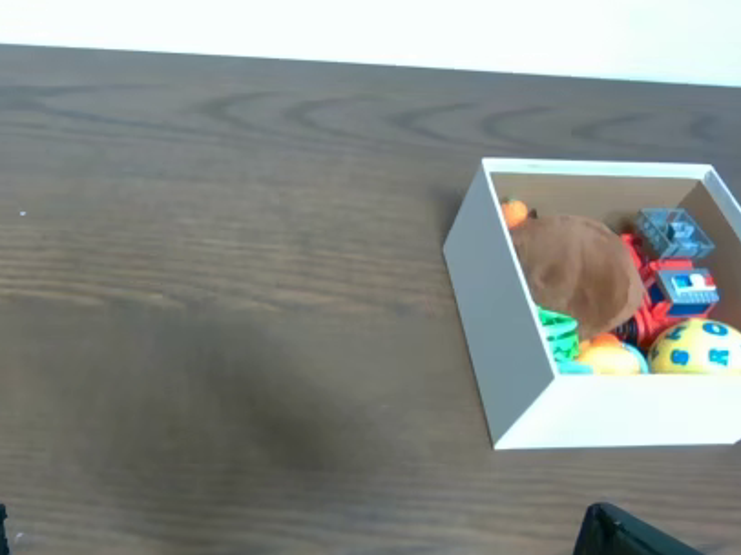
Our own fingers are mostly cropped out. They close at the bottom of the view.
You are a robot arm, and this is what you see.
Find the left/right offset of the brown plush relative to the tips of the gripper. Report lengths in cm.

20.3 to the right

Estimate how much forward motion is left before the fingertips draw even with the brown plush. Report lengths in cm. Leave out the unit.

31.5

